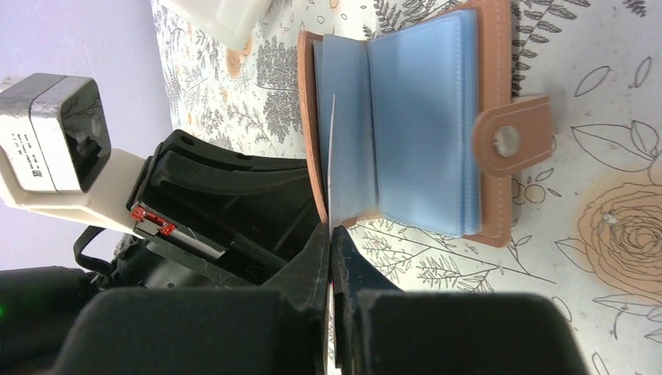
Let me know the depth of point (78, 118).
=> 14.4 cm
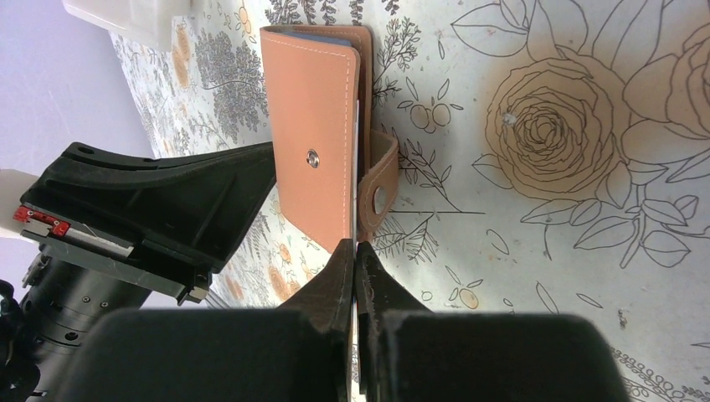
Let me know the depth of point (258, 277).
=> 39.2 cm
